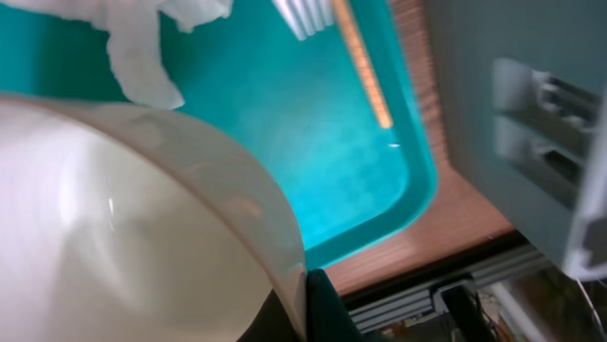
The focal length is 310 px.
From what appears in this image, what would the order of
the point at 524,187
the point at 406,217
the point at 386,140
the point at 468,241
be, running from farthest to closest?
the point at 468,241 > the point at 406,217 > the point at 386,140 > the point at 524,187

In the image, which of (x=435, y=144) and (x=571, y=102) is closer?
(x=571, y=102)

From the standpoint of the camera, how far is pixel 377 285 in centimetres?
31.8

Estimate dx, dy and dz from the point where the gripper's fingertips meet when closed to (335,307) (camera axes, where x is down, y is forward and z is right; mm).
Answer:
(-4, -28, 8)

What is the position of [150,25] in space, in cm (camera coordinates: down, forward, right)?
(-6.3, 13.1, -6.6)

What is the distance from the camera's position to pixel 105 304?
0.125 metres

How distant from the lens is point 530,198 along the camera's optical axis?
15.1cm

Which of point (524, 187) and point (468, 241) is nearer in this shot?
point (524, 187)

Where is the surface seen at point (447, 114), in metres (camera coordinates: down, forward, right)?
(-0.037, 0.197, 0.091)

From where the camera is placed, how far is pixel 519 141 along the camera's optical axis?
0.469ft

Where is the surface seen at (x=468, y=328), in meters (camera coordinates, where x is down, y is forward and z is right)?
(0.150, 0.294, 0.157)

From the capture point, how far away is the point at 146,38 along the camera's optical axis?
0.134 meters

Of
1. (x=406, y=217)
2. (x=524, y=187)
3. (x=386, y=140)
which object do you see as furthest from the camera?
(x=406, y=217)

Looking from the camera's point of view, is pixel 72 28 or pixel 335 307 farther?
pixel 72 28

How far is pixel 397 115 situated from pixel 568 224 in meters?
0.099

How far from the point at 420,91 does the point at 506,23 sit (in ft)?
0.242

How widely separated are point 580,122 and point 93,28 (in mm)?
197

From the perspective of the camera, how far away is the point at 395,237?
10.98 inches

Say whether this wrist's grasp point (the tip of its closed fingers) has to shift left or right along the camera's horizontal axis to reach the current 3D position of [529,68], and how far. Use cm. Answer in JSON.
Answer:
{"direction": "right", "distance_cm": 8.6}

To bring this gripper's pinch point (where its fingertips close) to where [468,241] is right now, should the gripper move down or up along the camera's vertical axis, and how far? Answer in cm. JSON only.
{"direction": "down", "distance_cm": 3.5}

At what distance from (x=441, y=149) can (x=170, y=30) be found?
18.6 cm

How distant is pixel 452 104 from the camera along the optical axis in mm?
182

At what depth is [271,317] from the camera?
6.3 centimetres

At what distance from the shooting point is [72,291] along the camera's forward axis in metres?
0.119

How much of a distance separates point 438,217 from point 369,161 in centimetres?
10.3

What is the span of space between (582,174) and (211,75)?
165mm

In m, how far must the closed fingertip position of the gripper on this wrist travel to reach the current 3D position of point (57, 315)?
0.096
